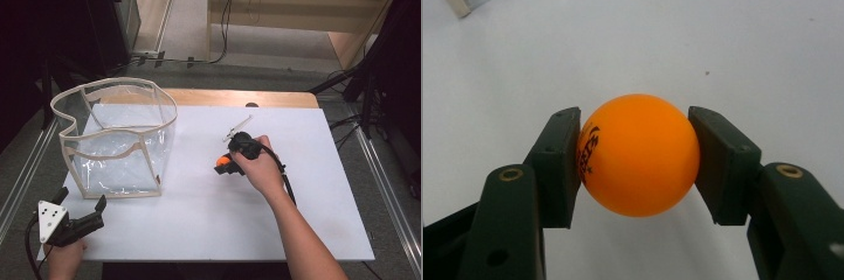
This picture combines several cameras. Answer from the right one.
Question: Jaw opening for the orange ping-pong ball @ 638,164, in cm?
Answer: 4.1

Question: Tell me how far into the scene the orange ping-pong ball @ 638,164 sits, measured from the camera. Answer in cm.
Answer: 8.2

